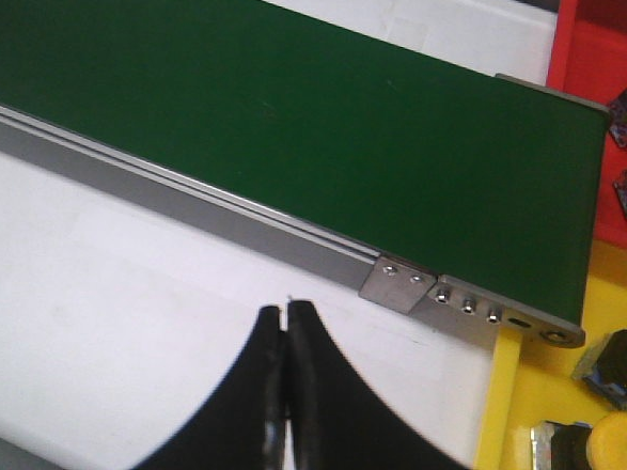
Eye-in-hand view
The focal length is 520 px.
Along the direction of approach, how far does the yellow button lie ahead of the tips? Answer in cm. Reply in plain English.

Measured along the approach axis, the fingertips are short of the yellow button by 9.2 centimetres.

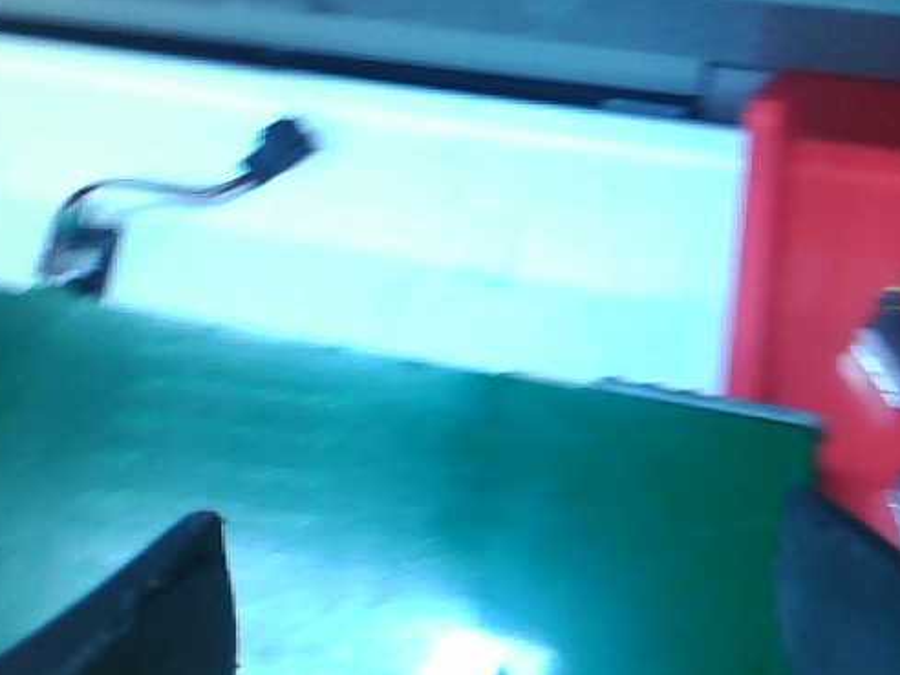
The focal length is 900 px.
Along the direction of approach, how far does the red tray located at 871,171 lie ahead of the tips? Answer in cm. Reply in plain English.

Measured along the approach axis, the fingertips are short of the red tray by 32.7 centimetres.

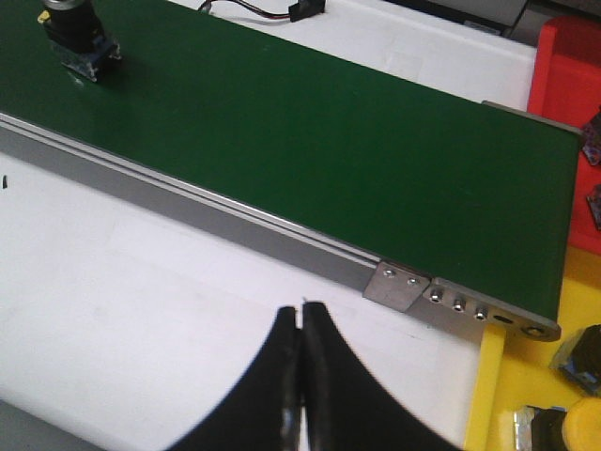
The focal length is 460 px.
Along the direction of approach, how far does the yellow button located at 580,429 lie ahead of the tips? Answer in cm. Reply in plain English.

Measured along the approach axis, the fingertips are short of the yellow button located at 580,429 by 9.1 centimetres.

